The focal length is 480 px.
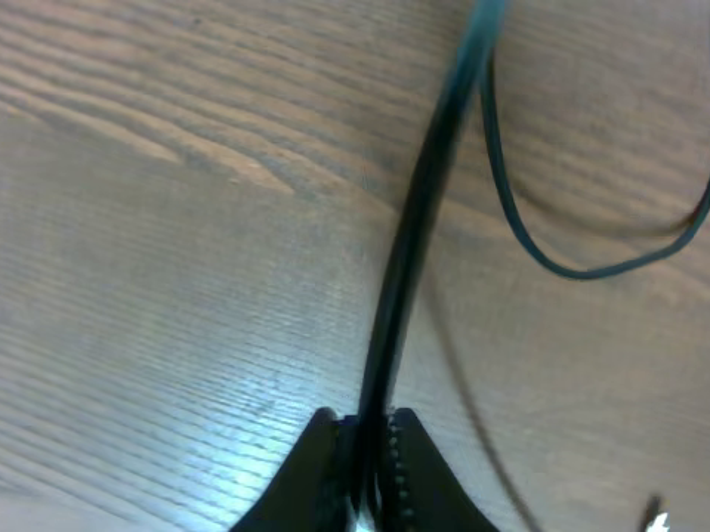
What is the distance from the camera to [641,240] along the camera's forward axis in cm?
24.3

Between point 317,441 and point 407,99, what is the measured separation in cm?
21.1

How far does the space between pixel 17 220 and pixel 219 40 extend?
0.141 meters

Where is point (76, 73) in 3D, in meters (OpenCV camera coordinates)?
(-0.148, -0.102, 0.257)

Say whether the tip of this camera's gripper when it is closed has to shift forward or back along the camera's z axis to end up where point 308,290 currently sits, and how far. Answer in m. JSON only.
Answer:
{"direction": "forward", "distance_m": 0.151}

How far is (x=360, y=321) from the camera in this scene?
244 millimetres

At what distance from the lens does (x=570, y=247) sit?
0.244 metres

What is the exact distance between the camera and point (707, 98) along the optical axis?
24.7 centimetres

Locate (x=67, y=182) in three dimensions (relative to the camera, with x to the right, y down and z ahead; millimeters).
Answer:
(-150, -43, 252)

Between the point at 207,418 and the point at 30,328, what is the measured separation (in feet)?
0.336

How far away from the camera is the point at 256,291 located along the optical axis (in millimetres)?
246

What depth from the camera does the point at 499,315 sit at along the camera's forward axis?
0.243m

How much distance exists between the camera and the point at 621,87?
249mm

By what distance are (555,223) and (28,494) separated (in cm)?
29.9

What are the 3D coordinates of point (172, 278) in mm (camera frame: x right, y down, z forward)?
(-93, 6, 248)

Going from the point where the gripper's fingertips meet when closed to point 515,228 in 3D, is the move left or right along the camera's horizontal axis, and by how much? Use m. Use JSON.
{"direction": "right", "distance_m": 0.081}

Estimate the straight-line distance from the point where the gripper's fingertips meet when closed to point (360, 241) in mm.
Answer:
159

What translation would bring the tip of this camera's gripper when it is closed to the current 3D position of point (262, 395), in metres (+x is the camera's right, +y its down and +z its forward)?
(-0.048, 0.031, 0.147)

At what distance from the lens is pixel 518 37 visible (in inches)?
9.92

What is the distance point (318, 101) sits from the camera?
0.252m

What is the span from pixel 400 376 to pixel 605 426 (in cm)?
10.7

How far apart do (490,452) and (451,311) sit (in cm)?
7.3
